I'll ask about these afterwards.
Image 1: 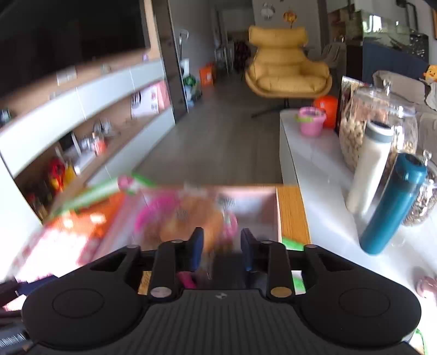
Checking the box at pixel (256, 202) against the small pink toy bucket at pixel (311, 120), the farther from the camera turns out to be the small pink toy bucket.
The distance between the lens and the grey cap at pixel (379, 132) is 28.6 cm.
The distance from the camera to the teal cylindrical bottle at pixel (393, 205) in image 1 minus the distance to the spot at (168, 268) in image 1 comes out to 17.7 cm.
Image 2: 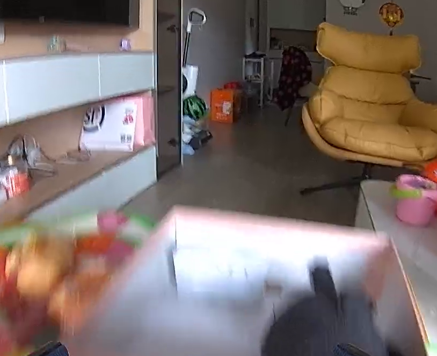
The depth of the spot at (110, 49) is 198.3 cm.
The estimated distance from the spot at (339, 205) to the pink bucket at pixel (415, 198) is 126.0 cm.
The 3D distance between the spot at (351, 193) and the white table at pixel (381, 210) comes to 136.1 cm.
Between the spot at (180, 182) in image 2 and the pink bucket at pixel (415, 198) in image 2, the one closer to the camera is the pink bucket at pixel (415, 198) in image 2.
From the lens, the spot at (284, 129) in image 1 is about 82.4 cm away.
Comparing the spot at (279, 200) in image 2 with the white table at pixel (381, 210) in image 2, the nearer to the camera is the white table at pixel (381, 210) in image 2.
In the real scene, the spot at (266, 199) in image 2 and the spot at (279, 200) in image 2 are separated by 7.0 cm, point to point.
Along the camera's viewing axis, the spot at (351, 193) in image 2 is 222.2 cm out.
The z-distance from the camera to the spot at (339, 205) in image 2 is 204.6 cm.
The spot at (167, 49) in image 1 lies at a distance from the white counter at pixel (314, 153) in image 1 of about 197.4 cm.
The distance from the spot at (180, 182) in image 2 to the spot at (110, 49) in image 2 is 87.4 cm.
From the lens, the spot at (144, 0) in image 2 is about 202.7 cm away.
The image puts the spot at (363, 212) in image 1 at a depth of 40.1 cm.
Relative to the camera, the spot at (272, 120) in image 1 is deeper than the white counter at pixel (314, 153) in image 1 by 127.4 cm.
